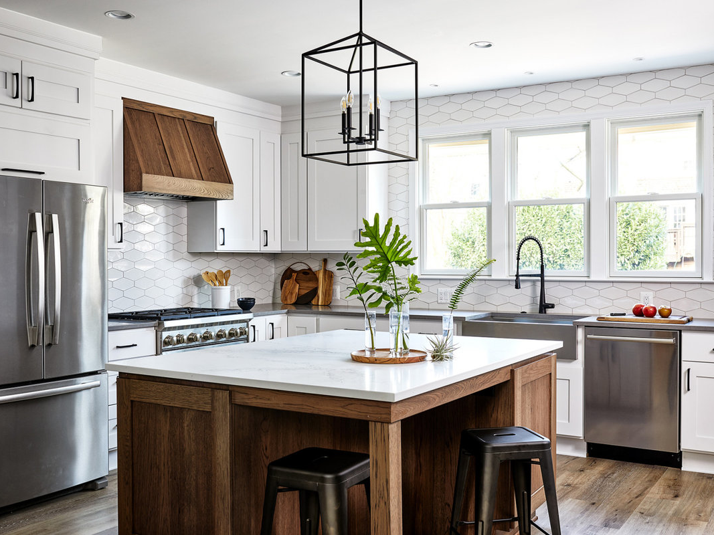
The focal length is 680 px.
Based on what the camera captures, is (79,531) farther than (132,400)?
Yes

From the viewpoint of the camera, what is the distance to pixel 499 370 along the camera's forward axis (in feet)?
8.93

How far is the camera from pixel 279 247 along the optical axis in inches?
230

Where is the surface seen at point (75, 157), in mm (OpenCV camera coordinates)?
(-1603, -627, 3917)

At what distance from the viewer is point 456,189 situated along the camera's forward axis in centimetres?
557

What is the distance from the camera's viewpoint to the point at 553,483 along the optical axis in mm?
2562

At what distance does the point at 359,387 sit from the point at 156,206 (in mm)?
3497

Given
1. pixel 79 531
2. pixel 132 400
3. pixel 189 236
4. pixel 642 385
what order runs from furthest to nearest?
pixel 189 236
pixel 642 385
pixel 79 531
pixel 132 400

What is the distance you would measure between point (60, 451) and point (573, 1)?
3595 millimetres

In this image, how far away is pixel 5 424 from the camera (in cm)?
348

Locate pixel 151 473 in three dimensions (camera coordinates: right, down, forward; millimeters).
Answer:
(-790, 795, 2641)

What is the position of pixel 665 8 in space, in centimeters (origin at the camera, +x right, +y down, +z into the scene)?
(163, -137, 356)

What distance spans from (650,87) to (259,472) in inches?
151

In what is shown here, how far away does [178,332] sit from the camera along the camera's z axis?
14.6 feet

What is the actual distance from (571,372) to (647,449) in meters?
0.65

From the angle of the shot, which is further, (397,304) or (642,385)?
(642,385)

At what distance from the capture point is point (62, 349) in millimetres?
3712

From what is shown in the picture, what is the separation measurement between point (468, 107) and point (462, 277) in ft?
4.47

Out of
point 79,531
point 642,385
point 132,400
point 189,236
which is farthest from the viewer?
point 189,236

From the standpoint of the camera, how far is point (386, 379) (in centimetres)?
224

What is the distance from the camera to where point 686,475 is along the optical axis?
4058 mm

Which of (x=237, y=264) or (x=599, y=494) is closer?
(x=599, y=494)

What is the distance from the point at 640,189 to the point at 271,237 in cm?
293
